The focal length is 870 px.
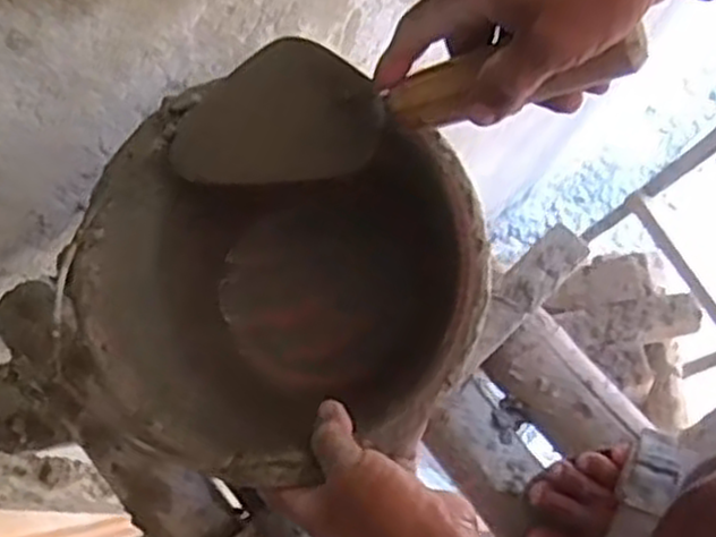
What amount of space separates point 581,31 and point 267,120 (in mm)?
212

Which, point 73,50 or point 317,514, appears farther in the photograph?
point 73,50

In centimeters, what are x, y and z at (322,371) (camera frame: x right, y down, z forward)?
(-2.8, 7.9, 67.0)

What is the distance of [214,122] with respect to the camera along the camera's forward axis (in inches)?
20.61

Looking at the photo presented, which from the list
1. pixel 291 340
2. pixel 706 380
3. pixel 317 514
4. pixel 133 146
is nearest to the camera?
pixel 317 514

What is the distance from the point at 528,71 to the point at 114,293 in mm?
309

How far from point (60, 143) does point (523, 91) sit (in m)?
0.373

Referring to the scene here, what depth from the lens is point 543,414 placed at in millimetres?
672

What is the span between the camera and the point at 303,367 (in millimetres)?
670

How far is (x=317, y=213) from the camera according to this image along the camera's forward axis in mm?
686

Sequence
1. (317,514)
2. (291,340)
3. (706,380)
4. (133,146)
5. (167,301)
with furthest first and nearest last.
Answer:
(706,380) > (291,340) > (167,301) > (133,146) > (317,514)

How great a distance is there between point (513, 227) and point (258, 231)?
2206 millimetres

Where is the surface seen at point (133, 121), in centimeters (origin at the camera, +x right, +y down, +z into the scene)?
(-17.2, -11.2, 65.8)

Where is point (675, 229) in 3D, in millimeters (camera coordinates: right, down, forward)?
(1012, -125, 2821)

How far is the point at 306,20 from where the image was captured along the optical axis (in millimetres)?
720

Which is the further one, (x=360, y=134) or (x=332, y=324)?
(x=332, y=324)

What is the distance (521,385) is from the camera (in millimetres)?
668

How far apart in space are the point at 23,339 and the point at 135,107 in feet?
0.705

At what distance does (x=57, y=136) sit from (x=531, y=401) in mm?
404

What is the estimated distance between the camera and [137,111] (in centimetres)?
65.2

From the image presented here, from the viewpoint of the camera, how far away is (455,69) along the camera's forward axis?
0.428 meters

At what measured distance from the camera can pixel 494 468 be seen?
2.143 ft

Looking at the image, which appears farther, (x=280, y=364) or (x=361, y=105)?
(x=280, y=364)
